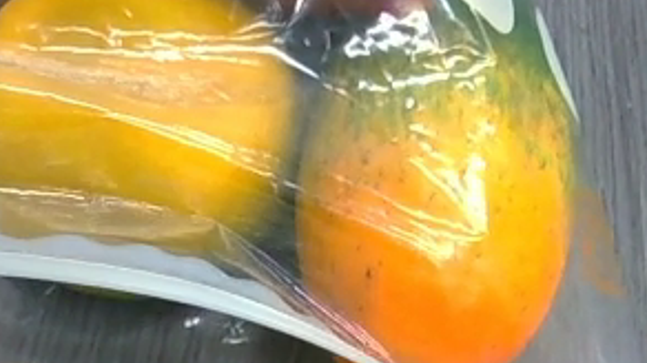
[request] If you guide a person sharing the camera's view toward the orange fruit at (x=439, y=162) by clock directions, with 12 straight ahead, is it closer to 3 o'clock or 9 o'clock?
[reply] 3 o'clock
[request] To shift the view from the orange fruit at (x=439, y=162) toward the yellow fake fruit at (x=125, y=107), should the camera pan right or left?
[reply] left
[request] Suppose another picture is butted against this photo's right edge. Is the yellow fake fruit at (x=125, y=107) nearer that shared border than the opposite edge?
[reply] no
